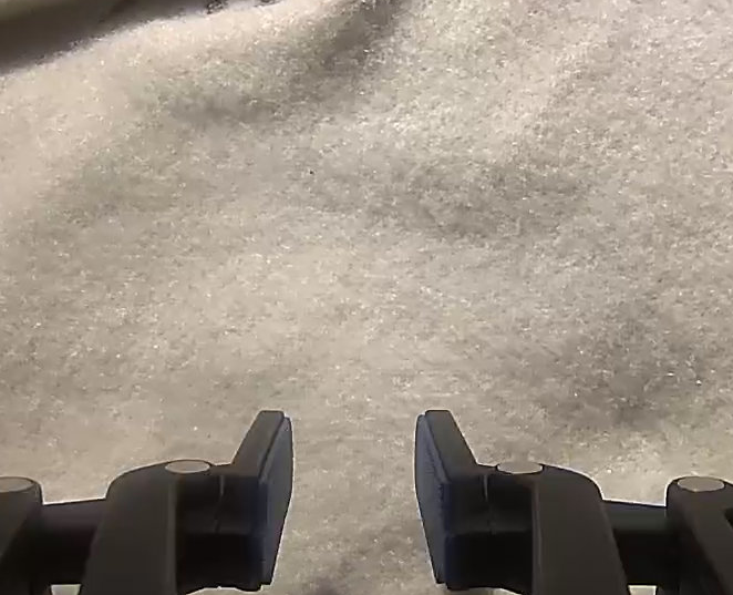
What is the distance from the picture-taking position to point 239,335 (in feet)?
0.692

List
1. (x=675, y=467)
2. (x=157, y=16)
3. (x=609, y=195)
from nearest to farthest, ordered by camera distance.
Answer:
1. (x=675, y=467)
2. (x=609, y=195)
3. (x=157, y=16)

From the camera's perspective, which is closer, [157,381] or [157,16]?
[157,381]

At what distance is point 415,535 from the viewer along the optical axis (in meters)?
0.182

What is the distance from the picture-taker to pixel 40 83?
0.264m

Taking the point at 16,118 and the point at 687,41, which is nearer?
the point at 687,41

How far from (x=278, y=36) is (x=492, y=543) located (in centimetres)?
17.8

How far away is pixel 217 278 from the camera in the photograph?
219 mm

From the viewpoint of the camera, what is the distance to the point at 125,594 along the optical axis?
68 mm

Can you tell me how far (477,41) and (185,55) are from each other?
90 mm

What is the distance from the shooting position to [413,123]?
218 mm

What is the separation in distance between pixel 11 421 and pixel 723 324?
0.190 metres

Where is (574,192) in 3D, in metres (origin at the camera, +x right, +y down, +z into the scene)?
(0.051, -0.025, 0.197)

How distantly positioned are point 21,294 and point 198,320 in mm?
62

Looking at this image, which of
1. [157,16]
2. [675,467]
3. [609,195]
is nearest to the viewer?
[675,467]

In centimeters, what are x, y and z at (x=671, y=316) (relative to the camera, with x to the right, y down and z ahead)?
(7.0, 0.5, 18.0)

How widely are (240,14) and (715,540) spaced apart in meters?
0.217

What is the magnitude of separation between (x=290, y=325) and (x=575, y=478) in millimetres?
118

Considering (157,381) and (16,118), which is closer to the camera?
(157,381)

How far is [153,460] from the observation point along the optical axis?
205 millimetres

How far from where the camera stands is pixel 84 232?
9.22 inches

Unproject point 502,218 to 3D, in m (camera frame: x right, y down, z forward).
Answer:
(0.033, -0.019, 0.202)

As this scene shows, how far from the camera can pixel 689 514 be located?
0.085 metres
